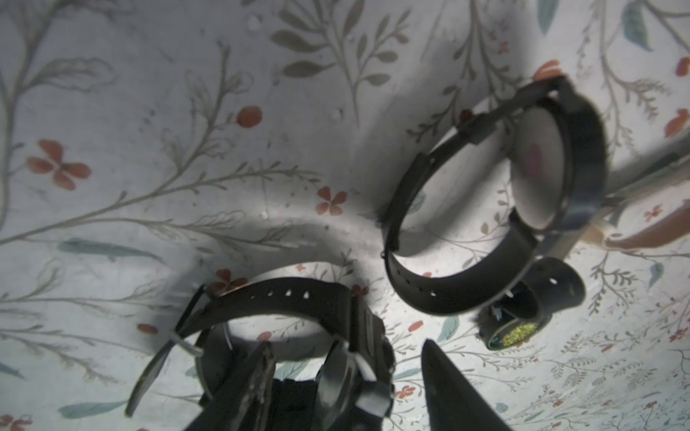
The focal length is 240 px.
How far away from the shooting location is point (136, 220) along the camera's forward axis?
0.275ft

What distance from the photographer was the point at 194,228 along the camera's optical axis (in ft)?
0.292

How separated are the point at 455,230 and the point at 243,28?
10.6 centimetres

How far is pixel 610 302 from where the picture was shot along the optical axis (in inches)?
6.62

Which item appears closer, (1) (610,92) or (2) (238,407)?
(2) (238,407)

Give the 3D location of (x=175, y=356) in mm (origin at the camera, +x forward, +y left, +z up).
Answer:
(116, 81, -64)

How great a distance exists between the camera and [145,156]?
7.5cm

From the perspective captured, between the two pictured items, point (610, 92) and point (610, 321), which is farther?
point (610, 321)

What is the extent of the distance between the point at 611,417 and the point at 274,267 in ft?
1.476

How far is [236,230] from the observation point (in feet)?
0.303

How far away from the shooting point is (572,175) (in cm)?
6.1

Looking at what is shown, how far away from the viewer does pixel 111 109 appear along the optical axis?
0.225 ft

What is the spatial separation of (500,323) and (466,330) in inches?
0.99

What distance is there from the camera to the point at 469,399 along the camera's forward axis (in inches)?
2.57

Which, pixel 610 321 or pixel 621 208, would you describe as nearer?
pixel 621 208

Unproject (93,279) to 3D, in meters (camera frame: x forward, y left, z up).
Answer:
(0.091, 0.095, -0.022)

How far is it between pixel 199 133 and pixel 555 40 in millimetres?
121

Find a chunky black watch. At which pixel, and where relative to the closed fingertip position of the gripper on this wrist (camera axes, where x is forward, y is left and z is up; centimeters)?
[358, 335], offset (-1.0, -0.5, 1.1)
